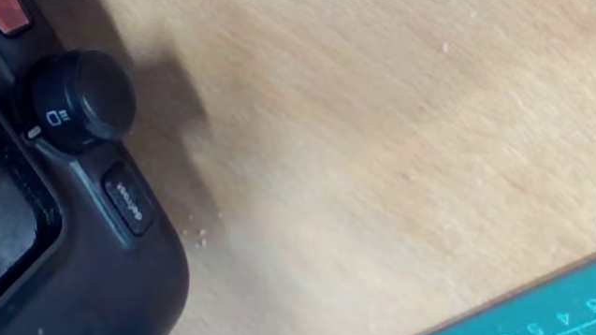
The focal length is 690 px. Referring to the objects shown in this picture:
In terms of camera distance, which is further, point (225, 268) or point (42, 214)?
point (225, 268)

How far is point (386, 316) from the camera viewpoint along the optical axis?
13.54 inches

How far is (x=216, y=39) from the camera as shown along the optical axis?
29.6cm

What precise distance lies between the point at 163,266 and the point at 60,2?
0.411 feet

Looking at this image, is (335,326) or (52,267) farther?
(335,326)

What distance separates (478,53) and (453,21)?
1.5 cm

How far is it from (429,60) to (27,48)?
0.15m

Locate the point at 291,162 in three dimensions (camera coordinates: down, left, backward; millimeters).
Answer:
(-2, 3, -315)

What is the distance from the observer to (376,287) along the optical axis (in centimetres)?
33.6

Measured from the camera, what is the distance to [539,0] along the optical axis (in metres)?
0.25

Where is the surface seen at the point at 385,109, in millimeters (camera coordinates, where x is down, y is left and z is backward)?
(-24, -35, -288)

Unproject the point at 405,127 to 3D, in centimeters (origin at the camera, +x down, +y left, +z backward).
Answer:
(-1.6, -4.4, -28.9)

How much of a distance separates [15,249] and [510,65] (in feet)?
0.62

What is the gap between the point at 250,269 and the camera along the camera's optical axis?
35.8cm

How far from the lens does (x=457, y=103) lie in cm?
27.6

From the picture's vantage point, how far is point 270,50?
11.43 inches

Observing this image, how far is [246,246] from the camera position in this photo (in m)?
0.35

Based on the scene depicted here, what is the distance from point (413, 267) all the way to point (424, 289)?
0.53 inches

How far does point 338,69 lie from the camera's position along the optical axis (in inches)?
11.21

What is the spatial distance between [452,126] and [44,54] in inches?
6.35
